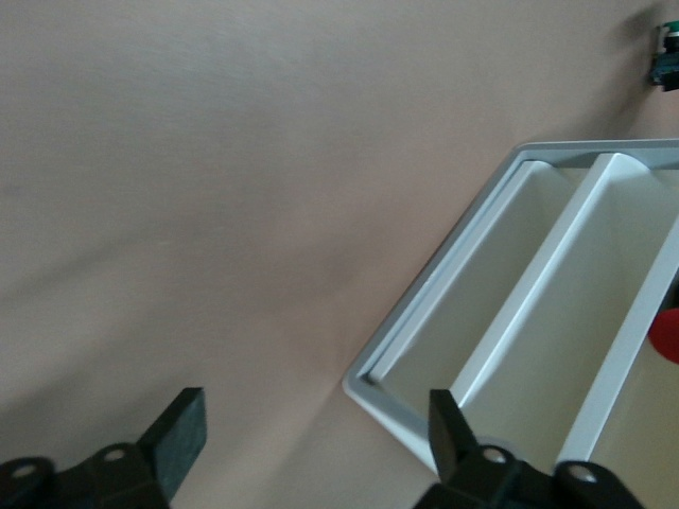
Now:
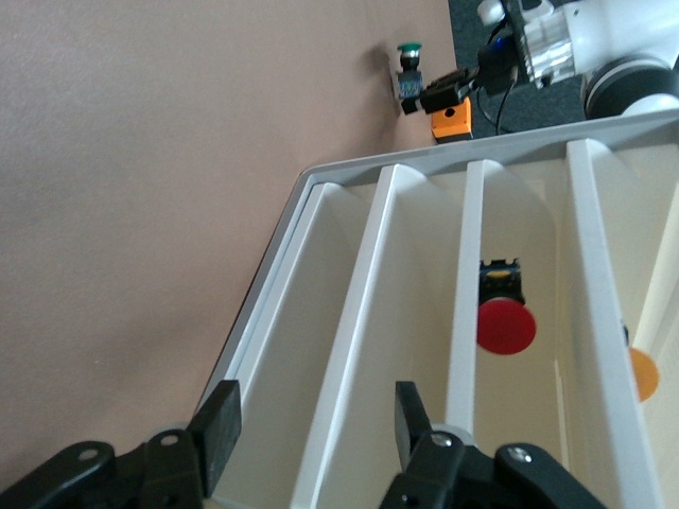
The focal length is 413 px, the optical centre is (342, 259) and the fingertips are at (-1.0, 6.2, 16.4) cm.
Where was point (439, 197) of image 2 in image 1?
[660, 192]
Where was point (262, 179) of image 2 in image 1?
[475, 150]
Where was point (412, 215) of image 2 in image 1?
[621, 205]
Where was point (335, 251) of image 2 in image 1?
[529, 227]
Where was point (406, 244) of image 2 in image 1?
[607, 234]
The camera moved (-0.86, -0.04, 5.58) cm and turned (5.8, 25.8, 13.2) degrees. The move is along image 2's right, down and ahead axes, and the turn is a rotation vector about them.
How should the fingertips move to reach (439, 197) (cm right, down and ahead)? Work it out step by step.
In image 1: (660, 192)
Lens distortion: small, but the parallax is too slight for a reliable depth
Estimated depth ≈ 34.5 cm
Right of the camera = (x − centre x) × depth / focal length = (439 − 342) × 34.5 / 413 = 8.1 cm
Down from the camera = (y − centre y) × depth / focal length = (197 − 259) × 34.5 / 413 = -5.2 cm
Offset = (right, down, depth) − fingertips = (8.1, -5.2, 34.5) − (-1.0, 6.2, 16.4) = (9.1, -11.4, 18.1) cm
If I closed now, would that point be between the fingertips? no
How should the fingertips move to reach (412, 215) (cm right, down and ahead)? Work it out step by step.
In image 1: (621, 205)
Lens distortion: small, but the parallax is too slight for a reliable depth
Estimated depth ≈ 35.7 cm
Right of the camera = (x − centre x) × depth / focal length = (412 − 342) × 35.7 / 413 = 6.1 cm
Down from the camera = (y − centre y) × depth / focal length = (215 − 259) × 35.7 / 413 = -3.8 cm
Offset = (right, down, depth) − fingertips = (6.1, -3.8, 35.7) − (-1.0, 6.2, 16.4) = (7.1, -10.0, 19.3) cm
If I closed now, would that point be between the fingertips? no
